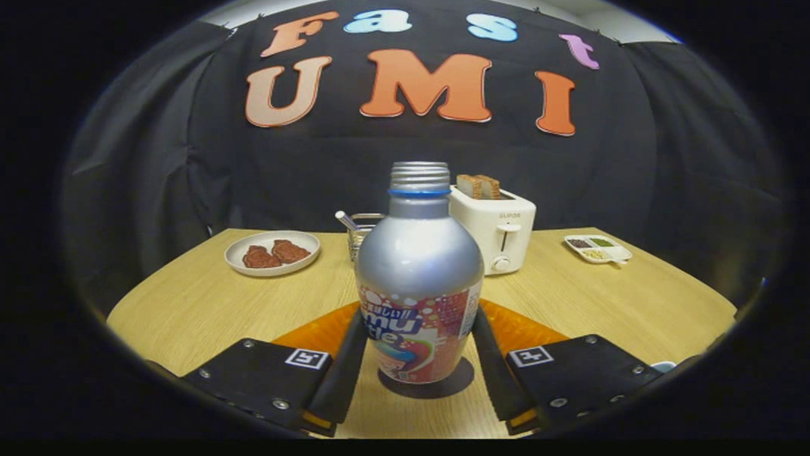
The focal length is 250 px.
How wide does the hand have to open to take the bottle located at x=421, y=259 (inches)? Maybe 2.2 in.
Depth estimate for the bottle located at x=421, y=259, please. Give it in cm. Close to 9.4 cm.
